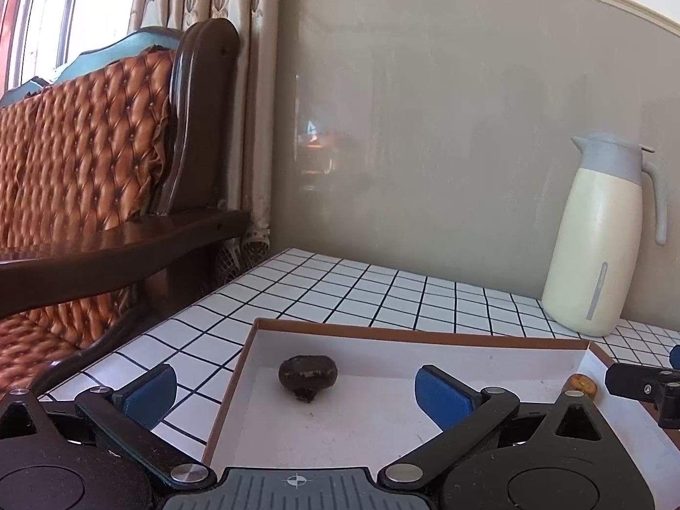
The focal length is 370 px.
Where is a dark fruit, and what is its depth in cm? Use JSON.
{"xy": [307, 378], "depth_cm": 25.1}
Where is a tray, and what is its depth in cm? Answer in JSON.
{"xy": [395, 333], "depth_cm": 28.4}
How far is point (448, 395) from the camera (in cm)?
10.8
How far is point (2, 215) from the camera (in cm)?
68.7
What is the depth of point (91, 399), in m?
0.083
